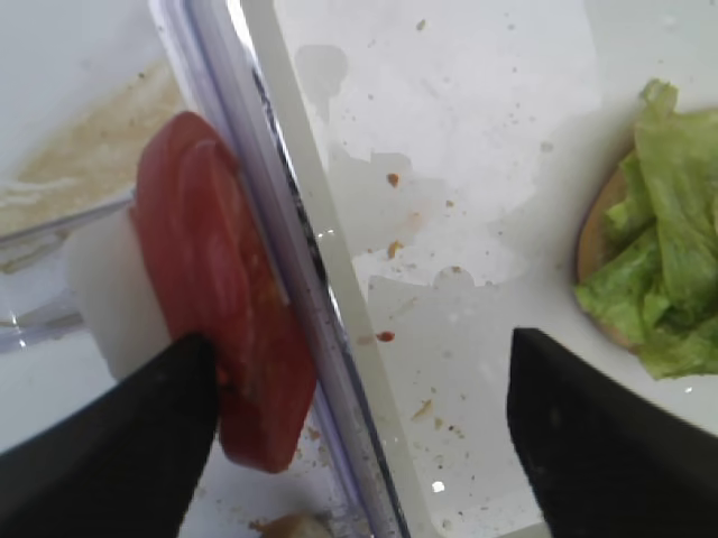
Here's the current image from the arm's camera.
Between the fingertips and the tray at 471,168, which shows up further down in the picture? the fingertips
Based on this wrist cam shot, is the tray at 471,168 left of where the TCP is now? no
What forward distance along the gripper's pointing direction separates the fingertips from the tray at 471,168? roughly 6.9 cm
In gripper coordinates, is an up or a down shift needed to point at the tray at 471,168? up
